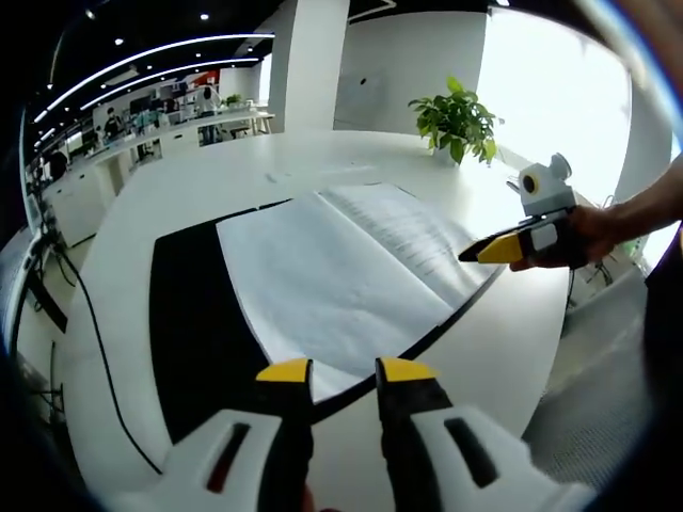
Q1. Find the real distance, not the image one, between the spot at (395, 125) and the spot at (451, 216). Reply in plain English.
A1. Around 2.818 m, point to point.

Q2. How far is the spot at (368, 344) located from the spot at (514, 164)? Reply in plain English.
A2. Close to 2.478 m.

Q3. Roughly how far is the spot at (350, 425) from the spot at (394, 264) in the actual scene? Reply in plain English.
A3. Somewhere around 0.185 m.

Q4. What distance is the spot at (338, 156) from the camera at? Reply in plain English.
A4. That's 0.642 m.

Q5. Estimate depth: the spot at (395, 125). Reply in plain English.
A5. 2.622 m from the camera.

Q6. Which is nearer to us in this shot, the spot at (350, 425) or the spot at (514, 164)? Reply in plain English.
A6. That's the spot at (350, 425).

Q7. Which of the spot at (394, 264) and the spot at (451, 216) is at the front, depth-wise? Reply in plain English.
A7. The spot at (394, 264) sits closer.

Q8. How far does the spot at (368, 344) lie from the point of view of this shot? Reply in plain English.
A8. 0.188 m from the camera.

